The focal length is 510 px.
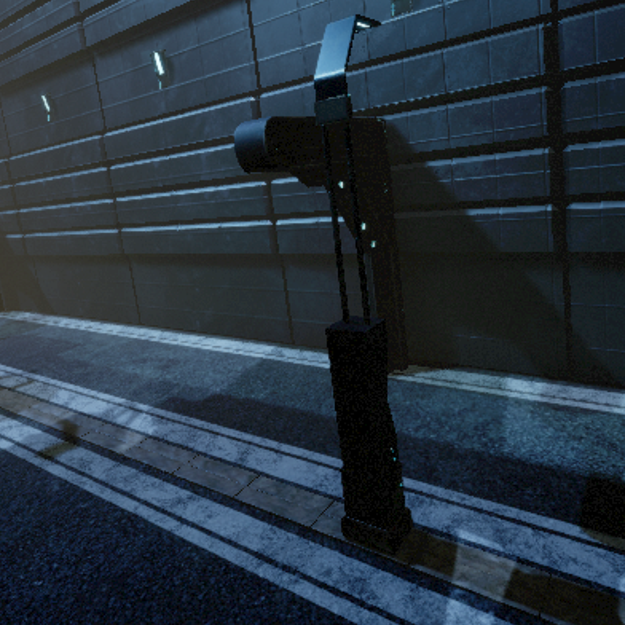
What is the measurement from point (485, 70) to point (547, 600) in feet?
23.8

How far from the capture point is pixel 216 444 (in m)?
8.54

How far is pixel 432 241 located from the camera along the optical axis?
9535 millimetres

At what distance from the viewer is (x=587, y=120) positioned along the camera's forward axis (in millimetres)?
7562

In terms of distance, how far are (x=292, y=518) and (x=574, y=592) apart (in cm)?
302

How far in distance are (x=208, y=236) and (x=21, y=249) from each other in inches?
399

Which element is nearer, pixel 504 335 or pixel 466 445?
pixel 466 445

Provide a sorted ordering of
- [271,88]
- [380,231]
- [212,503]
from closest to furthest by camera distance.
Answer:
[212,503], [380,231], [271,88]

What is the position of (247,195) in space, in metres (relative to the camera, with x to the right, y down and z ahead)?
(-1.53, -2.81, 11.72)

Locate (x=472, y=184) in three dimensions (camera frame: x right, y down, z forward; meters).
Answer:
(2.79, -2.28, 8.80)

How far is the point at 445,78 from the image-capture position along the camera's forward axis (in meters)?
8.47

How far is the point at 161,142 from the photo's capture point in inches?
505

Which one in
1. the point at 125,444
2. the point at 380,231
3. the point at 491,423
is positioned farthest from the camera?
the point at 380,231

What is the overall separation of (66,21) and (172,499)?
45.1ft

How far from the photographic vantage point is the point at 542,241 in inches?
334

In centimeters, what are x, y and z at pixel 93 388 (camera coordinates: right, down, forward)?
(-490, 161, 1147)

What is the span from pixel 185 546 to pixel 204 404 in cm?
385

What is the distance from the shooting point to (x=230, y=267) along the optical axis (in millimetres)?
13028

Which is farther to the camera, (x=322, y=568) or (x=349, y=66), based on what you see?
(x=349, y=66)

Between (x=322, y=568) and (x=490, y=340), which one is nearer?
(x=322, y=568)

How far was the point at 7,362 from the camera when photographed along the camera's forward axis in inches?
551

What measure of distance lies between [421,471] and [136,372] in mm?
7472

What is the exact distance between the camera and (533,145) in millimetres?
8267
